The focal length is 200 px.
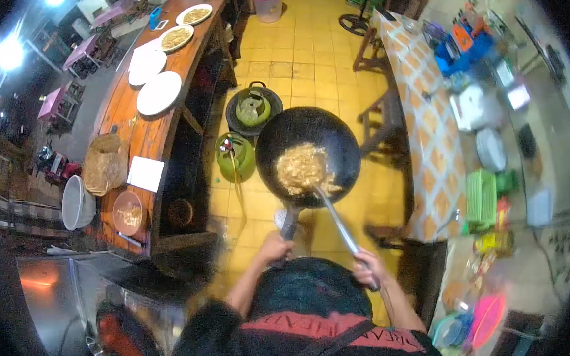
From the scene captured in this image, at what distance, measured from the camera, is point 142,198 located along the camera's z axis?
1.867 feet

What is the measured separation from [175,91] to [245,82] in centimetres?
98.2

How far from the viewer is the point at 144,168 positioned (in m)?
0.600

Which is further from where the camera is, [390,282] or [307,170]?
[307,170]

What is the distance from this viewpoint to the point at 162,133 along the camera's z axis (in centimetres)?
64.2

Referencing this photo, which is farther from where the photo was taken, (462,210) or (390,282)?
(462,210)

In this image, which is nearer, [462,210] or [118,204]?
[118,204]

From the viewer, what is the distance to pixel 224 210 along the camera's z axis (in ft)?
4.351

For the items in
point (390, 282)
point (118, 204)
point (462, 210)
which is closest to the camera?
point (390, 282)

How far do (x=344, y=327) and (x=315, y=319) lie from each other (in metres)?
0.048

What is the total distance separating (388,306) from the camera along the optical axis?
0.369 meters

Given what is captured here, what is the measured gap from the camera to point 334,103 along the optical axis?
1488 mm

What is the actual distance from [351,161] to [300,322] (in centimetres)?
53.8

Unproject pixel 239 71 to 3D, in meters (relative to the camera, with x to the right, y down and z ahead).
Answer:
(-0.383, -0.919, 1.536)

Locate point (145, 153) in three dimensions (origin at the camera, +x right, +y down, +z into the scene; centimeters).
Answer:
(-51.8, -9.2, 61.7)

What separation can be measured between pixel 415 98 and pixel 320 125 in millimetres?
528

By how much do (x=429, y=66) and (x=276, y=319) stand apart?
128.5 centimetres

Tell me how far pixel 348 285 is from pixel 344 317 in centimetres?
14.4

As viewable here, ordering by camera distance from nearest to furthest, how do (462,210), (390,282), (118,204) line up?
(390,282)
(118,204)
(462,210)

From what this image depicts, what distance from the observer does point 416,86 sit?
77.1 cm

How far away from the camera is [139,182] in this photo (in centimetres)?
59.1

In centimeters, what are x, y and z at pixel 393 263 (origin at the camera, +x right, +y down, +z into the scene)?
(75.0, 58.5, 115.8)

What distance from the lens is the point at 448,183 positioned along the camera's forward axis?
663 millimetres
